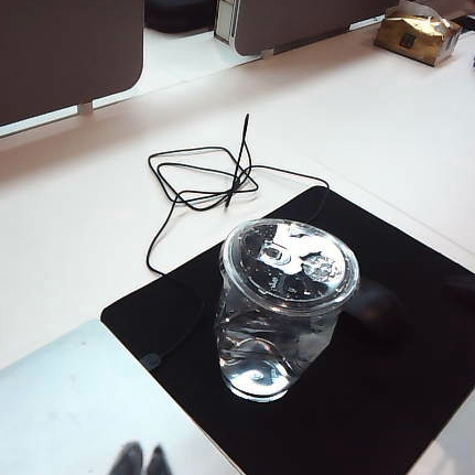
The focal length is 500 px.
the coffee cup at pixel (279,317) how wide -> 8.6 centimetres
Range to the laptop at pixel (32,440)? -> 37.6 centimetres
